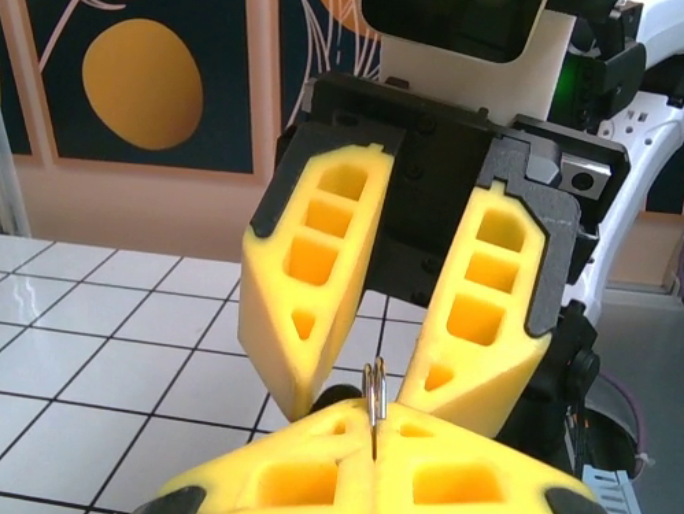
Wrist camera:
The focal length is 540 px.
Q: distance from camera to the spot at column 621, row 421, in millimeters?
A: 521 millimeters
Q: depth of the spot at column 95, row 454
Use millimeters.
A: 478 millimeters
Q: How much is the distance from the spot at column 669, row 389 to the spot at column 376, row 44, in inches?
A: 20.5 inches
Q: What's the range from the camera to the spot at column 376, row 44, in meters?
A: 0.671 meters
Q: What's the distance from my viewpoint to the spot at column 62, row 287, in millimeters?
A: 710 millimeters
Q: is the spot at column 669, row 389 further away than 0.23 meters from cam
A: yes
